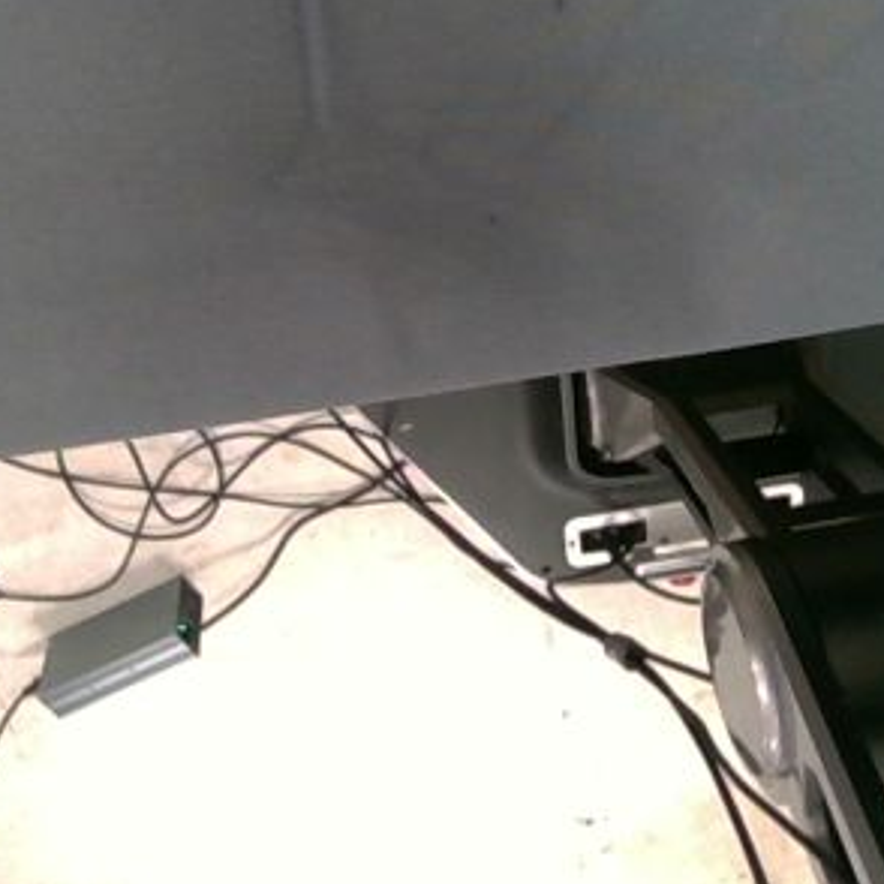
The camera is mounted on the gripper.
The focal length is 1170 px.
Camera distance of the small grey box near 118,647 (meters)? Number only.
1.415
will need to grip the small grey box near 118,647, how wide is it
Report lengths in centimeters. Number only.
10.0
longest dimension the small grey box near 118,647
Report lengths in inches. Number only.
9.0
